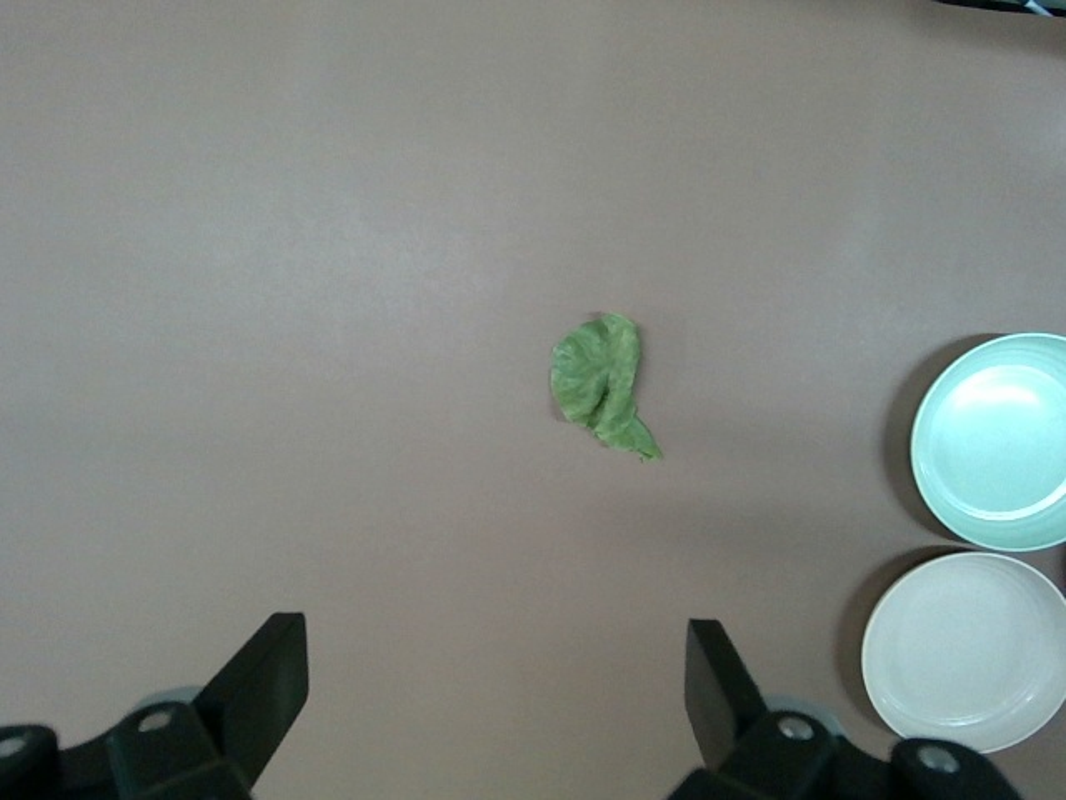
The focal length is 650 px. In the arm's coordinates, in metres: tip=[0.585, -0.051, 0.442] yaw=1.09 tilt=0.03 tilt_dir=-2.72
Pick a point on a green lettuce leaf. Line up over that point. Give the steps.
Green lettuce leaf: at (597, 357)
Where the gripper would land: (539, 439)
Offset right in the image ≈ 0.054 m
Offset up in the image ≈ 0.077 m
Image right, in the arm's axes = (cos(yaw), sin(yaw)) = (cos(1.09), sin(1.09)) = (0.462, 0.887)
Image up, in the arm's axes = (-sin(yaw), cos(yaw)) = (-0.887, 0.462)
Move = offset right × image right + offset up × image up = 0.054 × (0.462, 0.887) + 0.077 × (-0.887, 0.462) = (-0.043, 0.083) m
Target = tip + move = (0.585, -0.051) + (-0.043, 0.083) = (0.542, 0.032) m
Length of the move = √((-0.043)² + 0.083²) = 0.093 m
Lined up already (within 0.02 m)? 0.093 ≥ 0.02, so no
